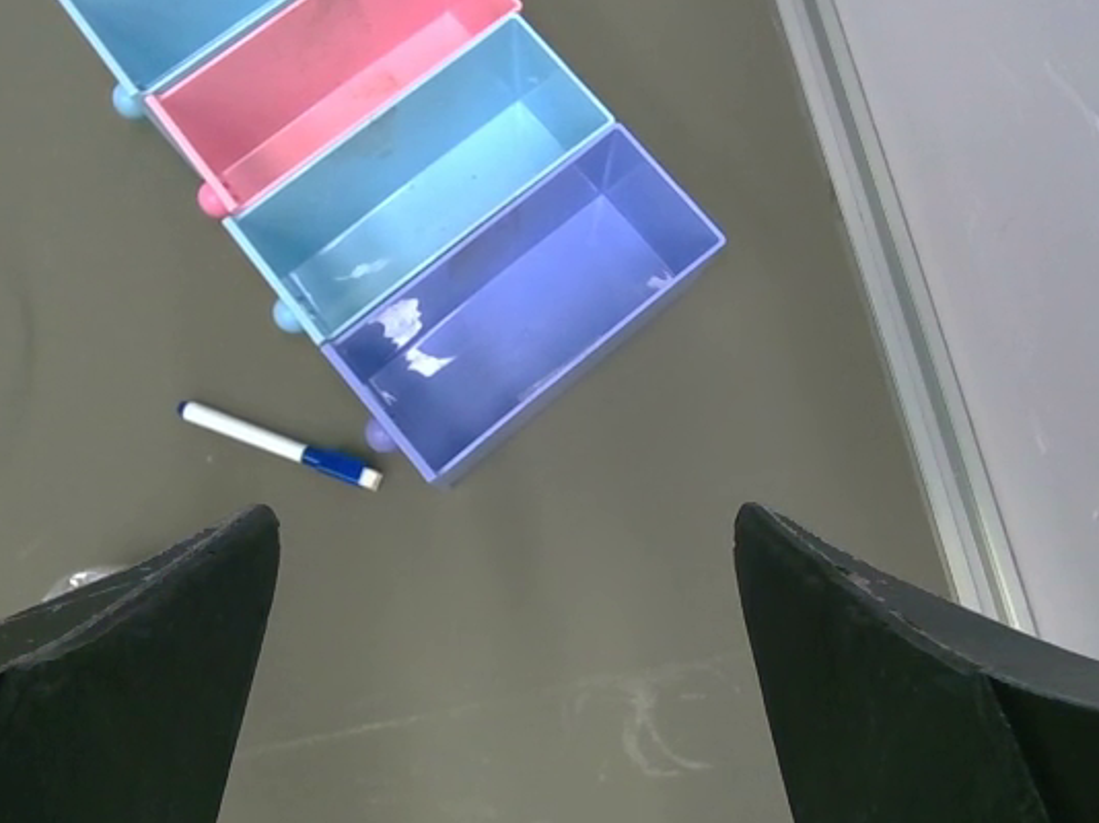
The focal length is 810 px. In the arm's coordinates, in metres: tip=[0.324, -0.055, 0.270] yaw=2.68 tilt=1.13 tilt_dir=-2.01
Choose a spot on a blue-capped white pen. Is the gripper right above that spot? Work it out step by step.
Blue-capped white pen: at (330, 463)
Spot straight below the gripper: (529, 581)
Gap right in the picture ≈ -0.099 m
Gap up in the picture ≈ 0.056 m
Picture right, in the arm's axes = (cos(yaw), sin(yaw)) = (cos(2.68), sin(2.68)) = (-0.895, 0.445)
Picture up, in the arm's axes = (-sin(yaw), cos(yaw)) = (-0.445, -0.895)
Move = gap right × picture right + gap up × picture up = -0.099 × (-0.895, 0.445) + 0.056 × (-0.445, -0.895) = (0.064, -0.094) m
Goal = tip + move = (0.324, -0.055) + (0.064, -0.094) = (0.388, -0.149) m
Length of the move = √(0.064² + (-0.094)²) = 0.114 m
Lined up (within 0.02 m)? 0.114 ≥ 0.02, so no
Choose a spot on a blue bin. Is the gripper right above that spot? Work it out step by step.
Blue bin: at (390, 198)
Spot straight below the gripper: (529, 581)
Gap right in the picture ≈ -0.076 m
Gap up in the picture ≈ 0.200 m
Picture right, in the arm's axes = (cos(yaw), sin(yaw)) = (cos(2.68), sin(2.68)) = (-0.895, 0.445)
Picture up, in the arm's axes = (-sin(yaw), cos(yaw)) = (-0.445, -0.895)
Move = gap right × picture right + gap up × picture up = -0.076 × (-0.895, 0.445) + 0.200 × (-0.445, -0.895) = (-0.021, -0.213) m
Goal = tip + move = (0.324, -0.055) + (-0.021, -0.213) = (0.303, -0.268) m
Length of the move = √((-0.021)² + (-0.213)²) = 0.214 m
Lined up (within 0.02 m)? 0.214 ≥ 0.02, so no
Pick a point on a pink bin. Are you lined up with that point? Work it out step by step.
Pink bin: at (371, 31)
Spot straight below the gripper: (529, 581)
Gap right in the picture ≈ -0.085 m
Gap up in the picture ≈ 0.285 m
Picture right, in the arm's axes = (cos(yaw), sin(yaw)) = (cos(2.68), sin(2.68)) = (-0.895, 0.445)
Picture up, in the arm's axes = (-sin(yaw), cos(yaw)) = (-0.445, -0.895)
Move = gap right × picture right + gap up × picture up = -0.085 × (-0.895, 0.445) + 0.285 × (-0.445, -0.895) = (-0.051, -0.293) m
Goal = tip + move = (0.324, -0.055) + (-0.051, -0.293) = (0.273, -0.348) m
Length of the move = √((-0.051)² + (-0.293)²) = 0.297 m
Lined up (within 0.02 m)? 0.297 ≥ 0.02, so no
